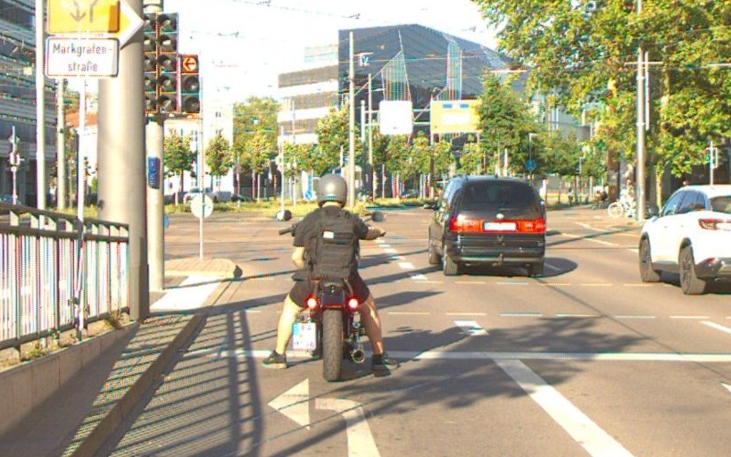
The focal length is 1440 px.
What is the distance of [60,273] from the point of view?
10685 mm

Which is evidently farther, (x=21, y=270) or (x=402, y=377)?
(x=402, y=377)

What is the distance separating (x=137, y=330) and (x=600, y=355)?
4364 millimetres

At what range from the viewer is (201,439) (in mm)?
8682

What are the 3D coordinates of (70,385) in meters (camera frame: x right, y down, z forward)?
(-2.04, 1.03, 9.96)

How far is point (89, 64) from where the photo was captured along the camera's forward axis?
11703 millimetres

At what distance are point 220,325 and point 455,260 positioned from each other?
984cm

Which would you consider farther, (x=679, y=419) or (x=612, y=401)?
(x=612, y=401)

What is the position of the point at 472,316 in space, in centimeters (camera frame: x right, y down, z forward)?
(126, 98, 1703)

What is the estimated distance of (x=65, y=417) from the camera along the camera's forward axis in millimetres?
8679

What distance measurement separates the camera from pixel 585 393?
1084cm

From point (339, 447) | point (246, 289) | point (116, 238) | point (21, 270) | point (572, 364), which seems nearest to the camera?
point (339, 447)

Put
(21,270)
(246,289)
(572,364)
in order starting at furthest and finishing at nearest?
(246,289) > (572,364) > (21,270)

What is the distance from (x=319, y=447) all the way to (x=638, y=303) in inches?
448

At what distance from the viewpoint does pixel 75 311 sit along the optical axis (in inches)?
450

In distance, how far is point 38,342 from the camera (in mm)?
10494

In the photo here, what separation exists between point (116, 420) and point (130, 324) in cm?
477

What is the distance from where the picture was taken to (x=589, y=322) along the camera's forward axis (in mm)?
16553

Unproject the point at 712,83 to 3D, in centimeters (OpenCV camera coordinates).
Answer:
(1838, -734, 7636)

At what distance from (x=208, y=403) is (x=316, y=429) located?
1283 mm

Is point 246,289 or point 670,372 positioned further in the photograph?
point 246,289

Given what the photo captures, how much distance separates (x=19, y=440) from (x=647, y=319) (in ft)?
34.4

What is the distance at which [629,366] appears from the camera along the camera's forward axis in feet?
41.1
